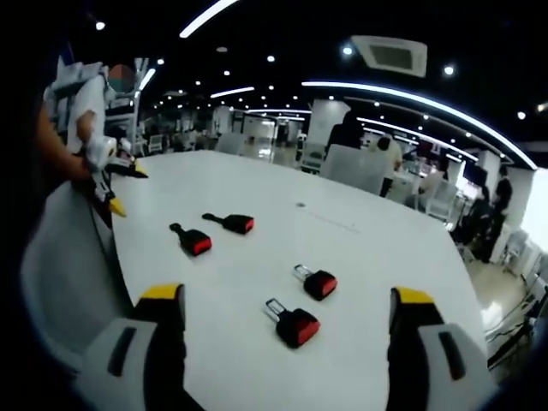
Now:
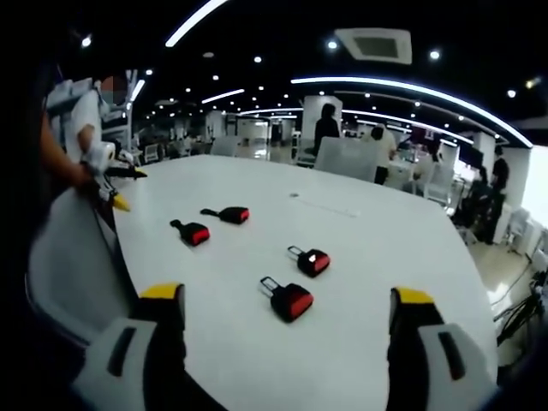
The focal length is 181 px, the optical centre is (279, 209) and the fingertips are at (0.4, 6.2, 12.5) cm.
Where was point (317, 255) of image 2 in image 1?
[324, 278]
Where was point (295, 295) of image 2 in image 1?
[303, 322]
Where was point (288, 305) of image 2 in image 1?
[295, 331]
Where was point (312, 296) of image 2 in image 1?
[319, 323]
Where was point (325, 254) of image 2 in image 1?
[333, 277]
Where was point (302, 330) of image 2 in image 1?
[308, 357]
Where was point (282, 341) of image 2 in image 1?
[286, 367]
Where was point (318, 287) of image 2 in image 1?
[325, 311]
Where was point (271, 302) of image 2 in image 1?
[277, 327]
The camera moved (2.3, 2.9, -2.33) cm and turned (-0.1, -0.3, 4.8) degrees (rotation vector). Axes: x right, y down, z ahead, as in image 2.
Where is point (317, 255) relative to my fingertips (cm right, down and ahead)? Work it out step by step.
Match in image 1: (324, 278)
Lens distortion: too large to triangulate
Estimated depth ~ 32.1 cm
Right of the camera ~ 6.9 cm
Down from the camera ~ 8.4 cm
From the fingertips = (right, down, depth) - fingertips = (6.9, 8.4, 32.1) - (0.4, 6.2, 12.5) = (6.5, 2.2, 19.6) cm
Between the fingers? no
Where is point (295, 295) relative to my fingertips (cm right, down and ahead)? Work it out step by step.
Match in image 1: (303, 322)
Lens distortion: too large to triangulate
Estimated depth ~ 23.4 cm
Right of the camera ~ 2.3 cm
Down from the camera ~ 12.1 cm
From the fingertips = (right, down, depth) - fingertips = (2.3, 12.1, 23.4) - (0.4, 6.2, 12.5) = (1.9, 5.9, 10.9) cm
Between the fingers? no
